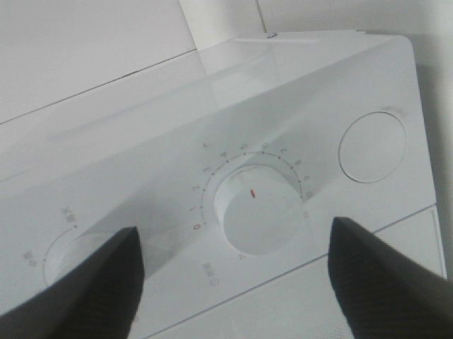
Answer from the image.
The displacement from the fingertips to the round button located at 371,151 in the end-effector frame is 0.071 m to the right, 0.014 m up and 0.057 m forward.
